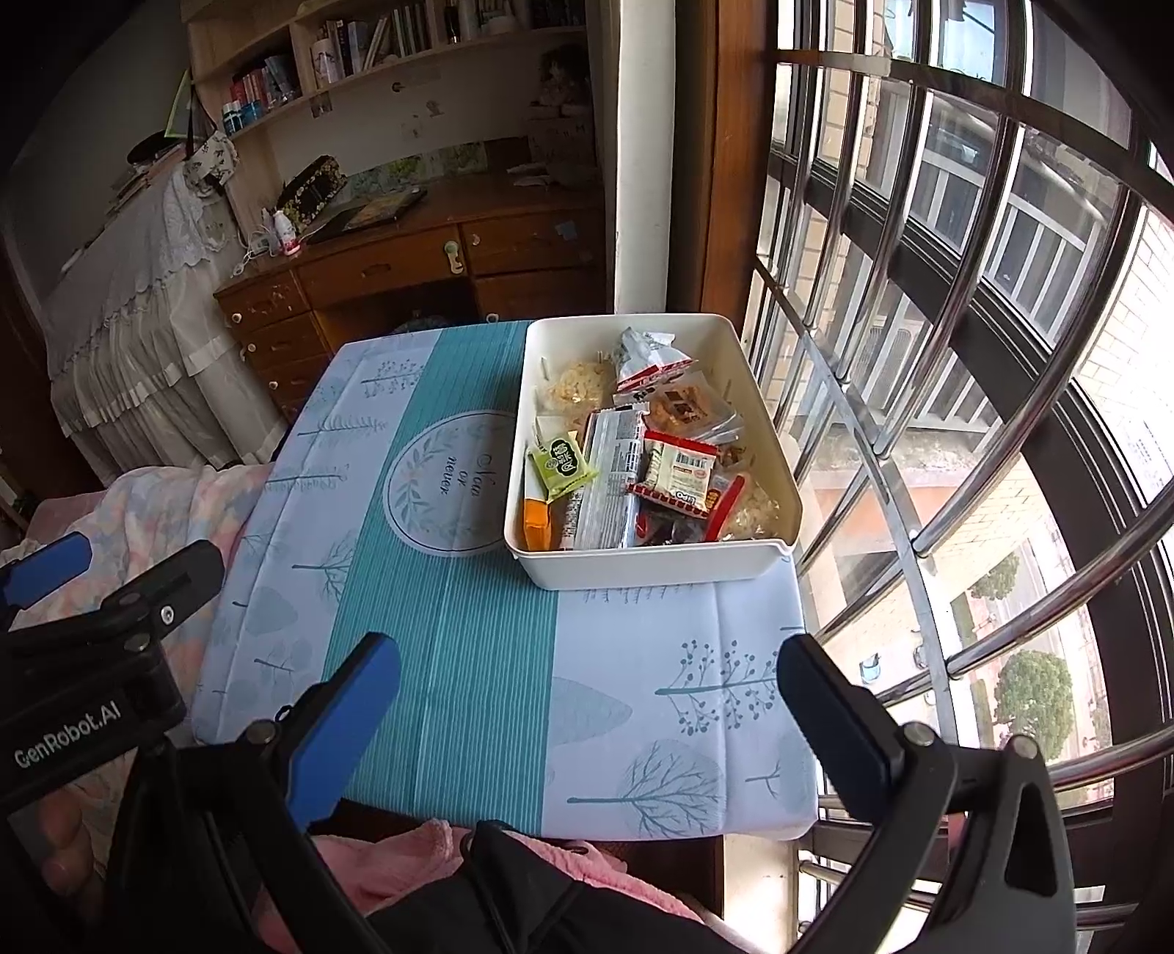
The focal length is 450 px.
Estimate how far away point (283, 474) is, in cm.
51.9
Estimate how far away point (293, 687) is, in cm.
35.9
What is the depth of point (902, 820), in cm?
4.2
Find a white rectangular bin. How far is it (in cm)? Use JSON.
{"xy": [703, 336], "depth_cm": 52.6}
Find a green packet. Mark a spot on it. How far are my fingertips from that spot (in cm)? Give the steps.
Where the fingertips would meet: at (592, 629), depth ≈ 12.9 cm
Green packet: at (560, 465), depth ≈ 39.1 cm
Ahead = object depth - fingertip depth = 39.1 - 12.9 = 26.2 cm
Right of the fingertips ≈ -2.6 cm
Down from the fingertips ≈ -7.2 cm
Straight-line distance = √(ahead² + right² + down²) = √(26.2² + (-2.6)² + (-7.2)²) = 27.3 cm
